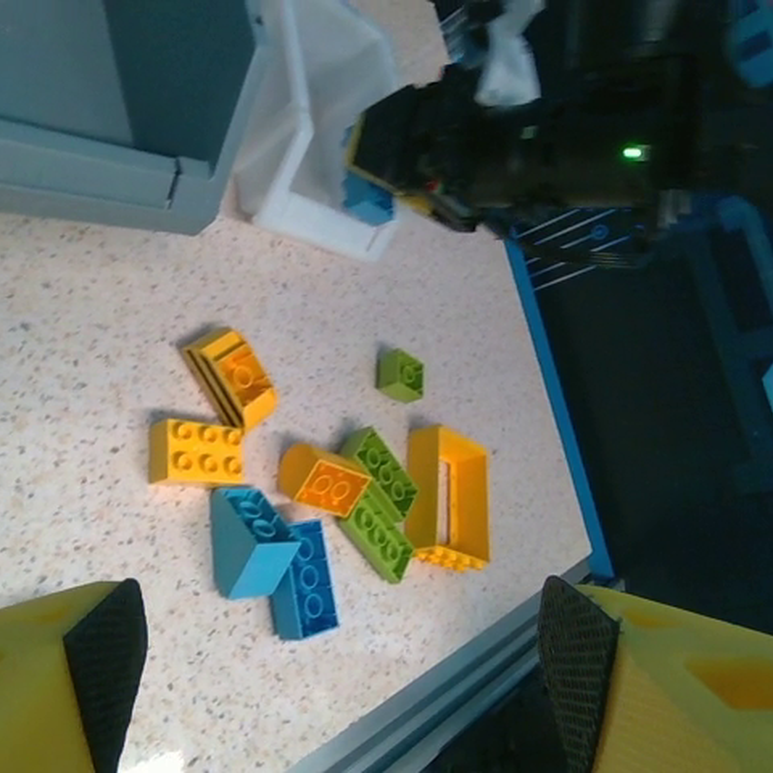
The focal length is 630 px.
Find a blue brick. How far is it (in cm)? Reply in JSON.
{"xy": [305, 612], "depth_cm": 35.3}
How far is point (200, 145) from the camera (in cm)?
33.8
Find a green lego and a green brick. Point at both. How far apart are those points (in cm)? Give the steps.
Green lego: pixel (401, 374), depth ~ 48.6 cm
Green brick: pixel (364, 446), depth ~ 44.2 cm
Difference in the image plane ~ 6.0 cm
Depth difference = 48.6 - 44.2 = 4.4 cm
Straight-line distance = sqrt(difference in the image plane**2 + depth difference**2) = sqrt(6.0**2 + 4.4**2) = 7.4 cm
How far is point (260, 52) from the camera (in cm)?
30.8
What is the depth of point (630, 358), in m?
0.727
